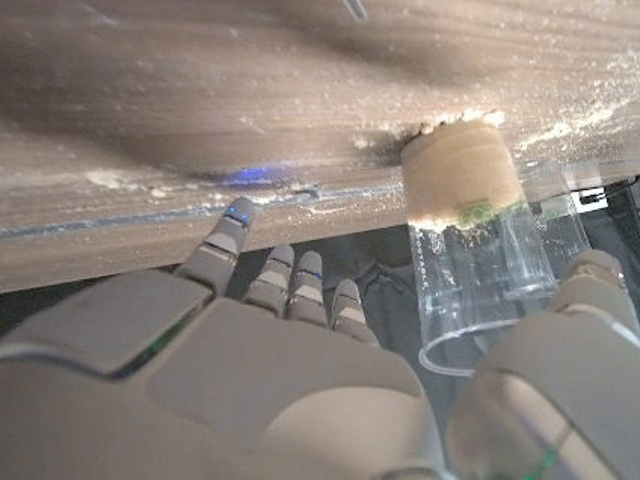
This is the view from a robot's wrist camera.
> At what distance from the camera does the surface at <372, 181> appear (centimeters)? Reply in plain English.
The surface at <372, 181> is at a depth of 27.5 cm.
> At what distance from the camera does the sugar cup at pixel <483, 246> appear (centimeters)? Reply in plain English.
The sugar cup at pixel <483, 246> is at a depth of 16.4 cm.
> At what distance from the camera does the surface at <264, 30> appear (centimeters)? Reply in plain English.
The surface at <264, 30> is at a depth of 9.6 cm.
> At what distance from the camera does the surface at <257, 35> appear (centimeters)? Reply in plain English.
The surface at <257, 35> is at a depth of 9.7 cm.
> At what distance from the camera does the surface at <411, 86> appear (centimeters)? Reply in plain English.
The surface at <411, 86> is at a depth of 13.9 cm.
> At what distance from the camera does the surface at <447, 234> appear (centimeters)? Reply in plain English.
The surface at <447, 234> is at a depth of 17.6 cm.
